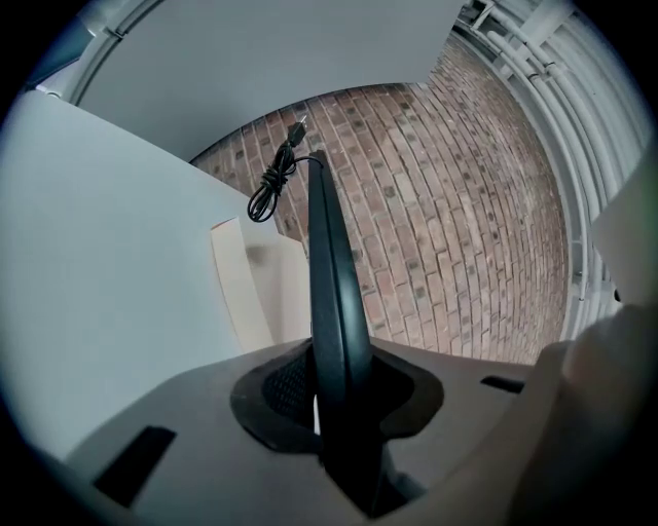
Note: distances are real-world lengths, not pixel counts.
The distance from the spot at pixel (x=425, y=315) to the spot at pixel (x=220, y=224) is 65.9 centimeters.
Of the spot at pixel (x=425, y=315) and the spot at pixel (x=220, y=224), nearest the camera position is the spot at pixel (x=220, y=224).
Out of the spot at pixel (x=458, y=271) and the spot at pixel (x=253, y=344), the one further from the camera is the spot at pixel (x=458, y=271).
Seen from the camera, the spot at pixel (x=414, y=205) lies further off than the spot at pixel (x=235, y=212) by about 19.0 centimeters.
